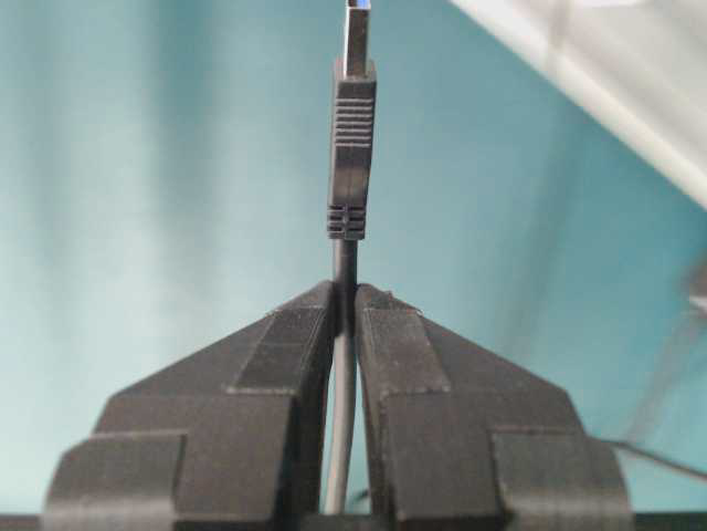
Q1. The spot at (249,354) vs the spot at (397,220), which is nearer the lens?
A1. the spot at (249,354)

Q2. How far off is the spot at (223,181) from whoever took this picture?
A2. 36.8 centimeters

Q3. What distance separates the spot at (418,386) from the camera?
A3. 9.8 centimeters

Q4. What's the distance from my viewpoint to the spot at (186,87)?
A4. 34.6 centimeters

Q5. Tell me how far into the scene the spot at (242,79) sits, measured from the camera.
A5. 34.1 centimeters

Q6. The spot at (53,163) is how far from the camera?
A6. 37.2 centimeters

